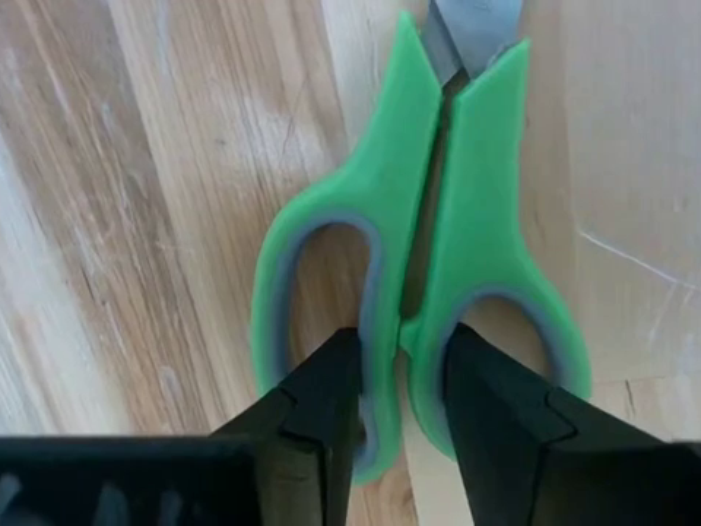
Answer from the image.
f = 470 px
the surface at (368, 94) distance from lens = 0.094 metres.
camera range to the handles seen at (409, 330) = 0.103 metres.
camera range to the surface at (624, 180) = 0.092 metres.
